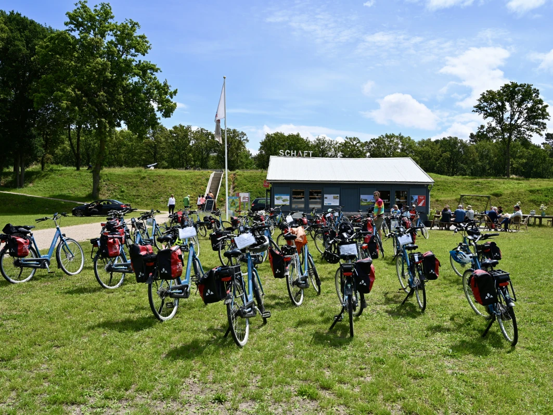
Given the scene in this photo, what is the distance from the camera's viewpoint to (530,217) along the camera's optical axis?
68.8ft

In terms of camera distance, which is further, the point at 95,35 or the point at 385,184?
the point at 95,35

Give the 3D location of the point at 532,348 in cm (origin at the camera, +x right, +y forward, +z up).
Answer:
(294, 423, -162)

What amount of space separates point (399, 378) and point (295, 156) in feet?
75.1

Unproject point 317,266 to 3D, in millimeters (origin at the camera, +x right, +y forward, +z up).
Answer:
(969, 8750, -1396)

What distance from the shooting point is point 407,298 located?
591 centimetres

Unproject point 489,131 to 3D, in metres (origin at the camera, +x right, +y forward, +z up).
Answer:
(27.99, 48.54, 9.92)

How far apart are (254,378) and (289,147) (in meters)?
61.3

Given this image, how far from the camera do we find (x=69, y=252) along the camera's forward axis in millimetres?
7843

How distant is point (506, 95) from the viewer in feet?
153

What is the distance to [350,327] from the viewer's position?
456cm

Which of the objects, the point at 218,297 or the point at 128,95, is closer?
the point at 218,297

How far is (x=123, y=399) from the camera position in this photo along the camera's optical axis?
333 cm

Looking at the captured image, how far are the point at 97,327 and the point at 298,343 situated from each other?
2678 millimetres

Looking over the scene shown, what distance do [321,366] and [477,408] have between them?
1441mm

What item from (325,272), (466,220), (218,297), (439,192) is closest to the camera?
(218,297)

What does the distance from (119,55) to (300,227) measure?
28538 millimetres

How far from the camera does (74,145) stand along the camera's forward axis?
5595 cm

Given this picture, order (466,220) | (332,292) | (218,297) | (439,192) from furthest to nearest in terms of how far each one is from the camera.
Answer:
(439,192) > (466,220) > (332,292) > (218,297)

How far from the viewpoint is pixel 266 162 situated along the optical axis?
62.0m

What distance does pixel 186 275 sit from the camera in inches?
212

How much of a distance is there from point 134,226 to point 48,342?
4.56m
